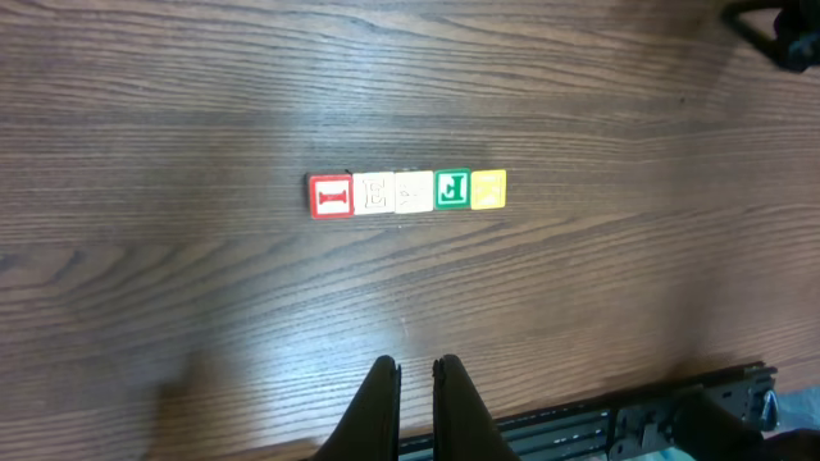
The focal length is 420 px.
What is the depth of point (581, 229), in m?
0.397
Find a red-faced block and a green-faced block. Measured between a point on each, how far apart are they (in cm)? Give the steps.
Red-faced block: pixel (328, 186), depth ≈ 28.8 cm
Green-faced block: pixel (451, 178), depth ≈ 31.3 cm
Difference in the image plane ≈ 8.8 cm
Depth difference = 31.3 − 28.8 = 2.5 cm
Distance = √(difference in the image plane² + depth difference²) = √(8.8² + 2.5²) = 9.1 cm
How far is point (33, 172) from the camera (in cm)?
26.0
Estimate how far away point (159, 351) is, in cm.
30.9
